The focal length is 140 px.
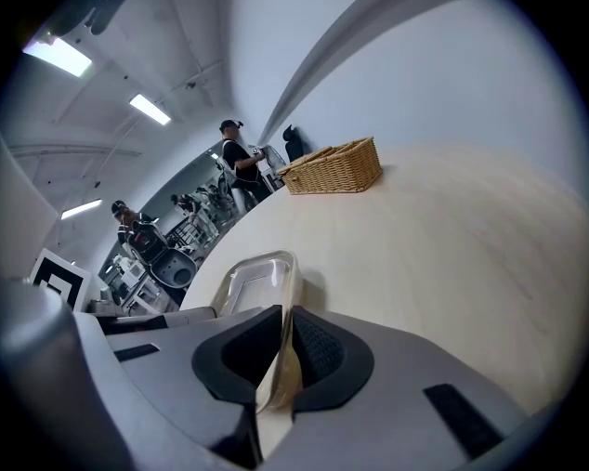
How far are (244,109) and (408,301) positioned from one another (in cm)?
338.8

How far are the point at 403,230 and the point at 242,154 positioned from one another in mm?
1754

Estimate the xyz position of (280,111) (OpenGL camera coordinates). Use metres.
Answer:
(-0.191, 1.705, -1.543)

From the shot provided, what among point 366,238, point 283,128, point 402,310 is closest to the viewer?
point 402,310

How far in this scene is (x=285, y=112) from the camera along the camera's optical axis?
151.3cm

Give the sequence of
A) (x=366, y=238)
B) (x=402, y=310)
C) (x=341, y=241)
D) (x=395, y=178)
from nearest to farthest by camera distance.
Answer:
(x=402, y=310) < (x=366, y=238) < (x=341, y=241) < (x=395, y=178)

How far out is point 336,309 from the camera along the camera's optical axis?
131mm

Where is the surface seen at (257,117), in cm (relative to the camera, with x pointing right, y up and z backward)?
(-62.4, 203.2, -195.2)

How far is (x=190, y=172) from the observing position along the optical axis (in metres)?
3.383

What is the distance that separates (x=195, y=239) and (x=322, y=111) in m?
4.379

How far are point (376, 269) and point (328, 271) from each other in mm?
59

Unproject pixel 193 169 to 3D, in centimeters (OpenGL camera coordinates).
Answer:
(-297.2, 195.3, -338.9)

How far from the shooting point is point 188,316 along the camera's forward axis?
5.28 inches

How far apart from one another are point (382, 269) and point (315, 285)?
80 mm

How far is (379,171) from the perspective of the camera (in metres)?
0.297

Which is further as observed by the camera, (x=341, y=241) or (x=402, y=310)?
(x=341, y=241)

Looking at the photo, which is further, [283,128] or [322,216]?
[283,128]

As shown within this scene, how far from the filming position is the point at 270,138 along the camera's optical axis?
2.507 metres

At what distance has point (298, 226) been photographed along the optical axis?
0.301m

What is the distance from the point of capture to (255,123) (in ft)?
7.221

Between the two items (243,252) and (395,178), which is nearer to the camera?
(395,178)

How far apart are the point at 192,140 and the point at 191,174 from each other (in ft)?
3.672

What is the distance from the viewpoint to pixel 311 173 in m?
0.347
